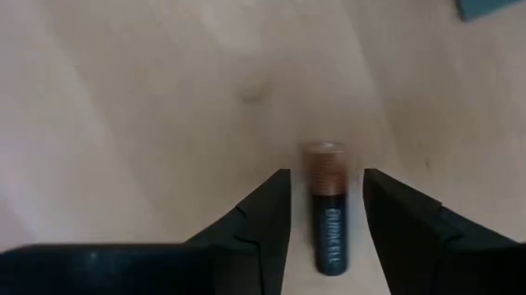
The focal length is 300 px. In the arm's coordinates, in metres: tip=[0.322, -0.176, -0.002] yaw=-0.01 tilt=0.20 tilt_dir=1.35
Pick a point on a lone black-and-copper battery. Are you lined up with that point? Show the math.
Lone black-and-copper battery: at (326, 211)
Going straight down, the gripper lands at: (327, 180)
Gap right in the picture ~ -0.001 m
Gap up in the picture ~ -0.009 m
Picture right, in the arm's axes = (cos(yaw), sin(yaw)) = (cos(-0.01), sin(-0.01)) = (1.000, -0.010)
Picture up, in the arm's axes = (-sin(yaw), cos(yaw)) = (0.010, 1.000)
Move = gap right * picture right + gap up * picture up = -0.001 * (1.000, -0.010) + (-0.009) * (0.010, 1.000) = (-0.001, -0.009) m
Goal = tip + move = (0.322, -0.176) + (-0.001, -0.009) = (0.321, -0.185) m
Length of the move = sqrt((-0.001)**2 + (-0.009)**2) = 0.009 m
Lined up (within 0.02 m)? 0.009 < 0.02, so yes
